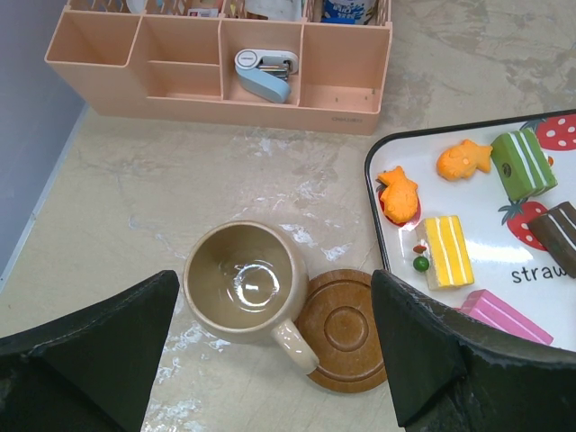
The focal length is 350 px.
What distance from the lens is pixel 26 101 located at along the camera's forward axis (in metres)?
0.392

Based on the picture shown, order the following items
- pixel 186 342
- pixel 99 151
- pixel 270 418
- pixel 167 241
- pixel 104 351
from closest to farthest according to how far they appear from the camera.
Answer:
pixel 104 351, pixel 270 418, pixel 186 342, pixel 167 241, pixel 99 151

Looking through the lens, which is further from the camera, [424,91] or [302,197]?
[424,91]

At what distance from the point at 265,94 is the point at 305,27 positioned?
0.075 meters

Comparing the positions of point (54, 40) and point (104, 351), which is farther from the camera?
point (54, 40)

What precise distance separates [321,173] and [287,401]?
0.226 metres

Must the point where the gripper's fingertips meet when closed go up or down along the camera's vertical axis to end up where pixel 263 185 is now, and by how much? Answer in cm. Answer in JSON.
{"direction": "up", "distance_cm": 6.0}

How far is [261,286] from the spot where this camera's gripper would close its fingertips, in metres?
0.192

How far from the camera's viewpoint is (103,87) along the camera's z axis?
1.180 feet

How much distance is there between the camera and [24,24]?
1.233 feet

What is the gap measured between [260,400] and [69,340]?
27.6cm

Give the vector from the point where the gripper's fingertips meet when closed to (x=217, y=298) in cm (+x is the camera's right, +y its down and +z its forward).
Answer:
(-5.9, 4.6, 16.6)

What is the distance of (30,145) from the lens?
40.4cm

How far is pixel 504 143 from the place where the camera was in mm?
347

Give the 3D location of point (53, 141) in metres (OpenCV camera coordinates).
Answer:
(-0.296, -0.096, 0.428)

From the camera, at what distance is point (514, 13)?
0.429m

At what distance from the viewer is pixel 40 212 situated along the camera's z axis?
381 mm

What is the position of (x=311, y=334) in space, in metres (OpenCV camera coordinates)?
(0.018, 0.106, 0.322)

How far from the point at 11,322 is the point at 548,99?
620 mm

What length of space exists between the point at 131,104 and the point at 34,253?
7.47 inches

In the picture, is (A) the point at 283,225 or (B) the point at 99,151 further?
(B) the point at 99,151

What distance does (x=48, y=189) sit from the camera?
40.4cm

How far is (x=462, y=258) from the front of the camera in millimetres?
314

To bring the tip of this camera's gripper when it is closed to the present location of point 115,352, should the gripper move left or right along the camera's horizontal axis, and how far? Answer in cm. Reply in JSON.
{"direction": "left", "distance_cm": 4.0}

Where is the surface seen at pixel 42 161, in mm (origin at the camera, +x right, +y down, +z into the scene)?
(-303, -70, 419)

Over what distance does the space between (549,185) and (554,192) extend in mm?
36

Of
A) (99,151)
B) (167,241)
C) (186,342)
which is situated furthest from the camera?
(99,151)
